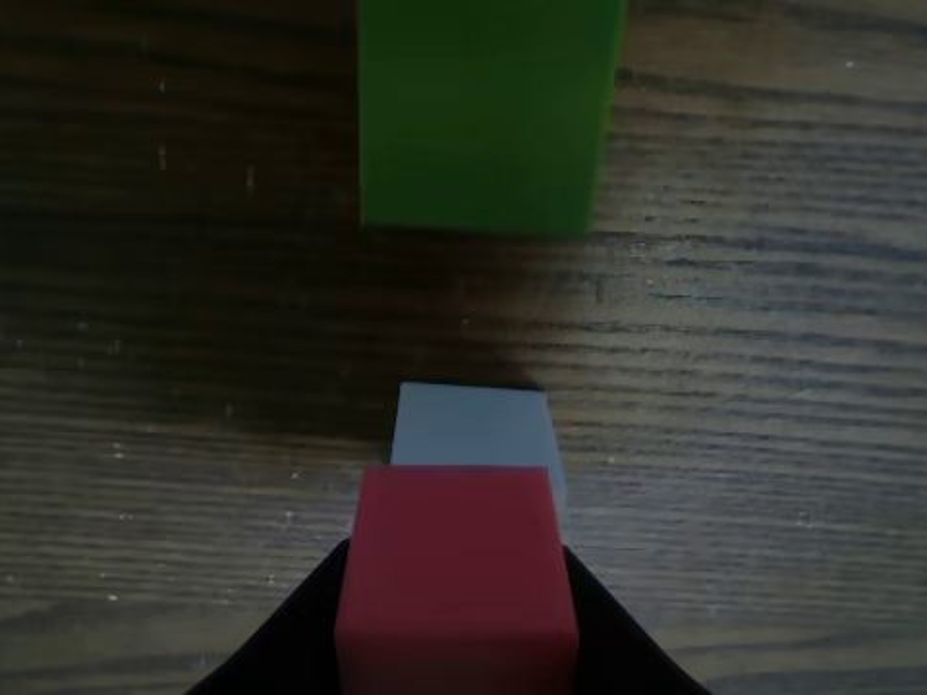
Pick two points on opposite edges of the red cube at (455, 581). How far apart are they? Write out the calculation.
True span ≈ 2.6 cm
Opposite edges: (344, 581), (566, 581)
Span in pixels = 566 - 344 = 222 px
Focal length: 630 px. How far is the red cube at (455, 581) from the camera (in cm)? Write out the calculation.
Depth = focal length * true span / span in pixels = 630 * 2.6 / 222 = 7.4 cm
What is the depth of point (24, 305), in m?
0.10
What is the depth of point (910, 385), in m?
0.11
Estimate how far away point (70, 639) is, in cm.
14.4
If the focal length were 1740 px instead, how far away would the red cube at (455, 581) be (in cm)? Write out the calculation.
Depth = focal length * true span / span in pixels = 1740 * 2.6 / 222 = 20.4 cm
